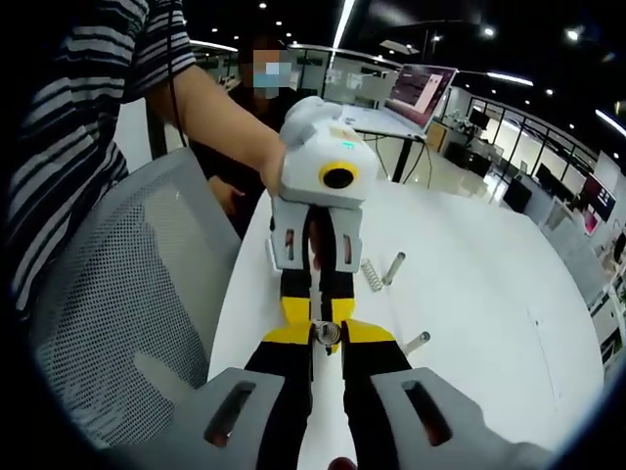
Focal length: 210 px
- What is the range offset of the loose spring at (372, 275) behind pixel (155, 316)? [centimetres] Tell me briefly.
- About 14.5 cm.
- Distance of the pin at (393, 267) from the lens? [centimetres] Answer in a sentence.
- That's 26.8 cm.
- How far does the camera sit from pixel (205, 106)? [centimetres] Answer in a sentence.
- I'd estimate 19.6 cm.
- Give me the depth of pixel (340, 194). [centimetres] Answer in a sentence.
- Pixel (340, 194) sits about 16.1 cm away.
